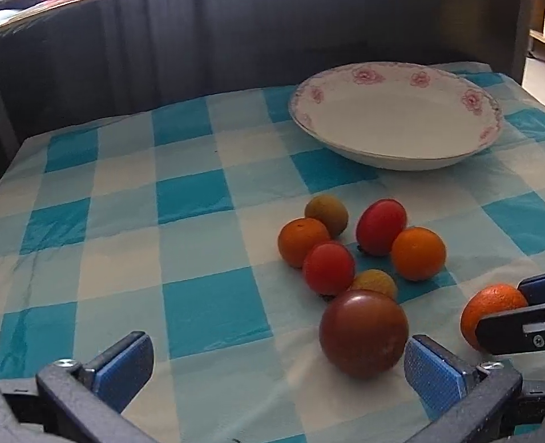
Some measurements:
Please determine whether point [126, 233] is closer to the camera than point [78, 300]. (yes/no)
No.
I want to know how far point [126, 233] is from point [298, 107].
Approx. 170 mm.
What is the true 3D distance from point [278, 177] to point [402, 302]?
Approx. 144 mm.
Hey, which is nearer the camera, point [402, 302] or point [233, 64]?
Point [402, 302].
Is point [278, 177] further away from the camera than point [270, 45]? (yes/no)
No.
